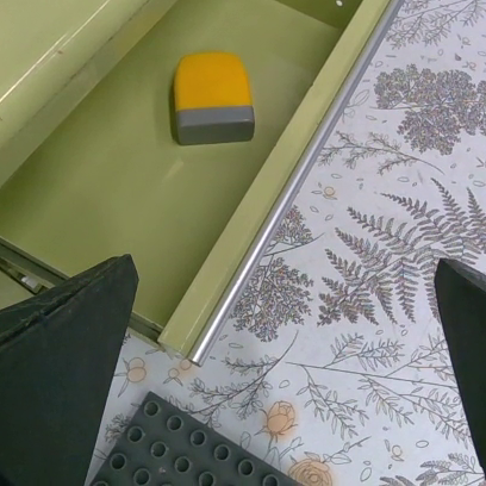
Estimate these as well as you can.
Q1. Is the strip of image to the left of the drawer at (114, 193) narrower than the strip to its right?
[A] no
[B] yes
A1. [B]

Q2. For someone standing in front of the camera and facing it, is the dark grey studded plate at (170, 453) to their left or right?
[A] left
[B] right
A2. [B]

Q3. Is the part of the drawer at (114, 193) lost if only the left half of the frame is kept?
[A] no
[B] yes
A3. [A]

Q4. Assuming x increases rightward, does the dark grey studded plate at (170, 453) have a larger x-coordinate than the image's centre pixel?
[A] yes
[B] no
A4. [B]

